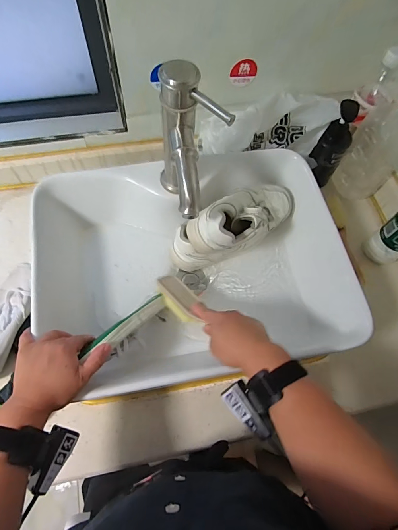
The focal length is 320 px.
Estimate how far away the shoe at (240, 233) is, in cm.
54.5
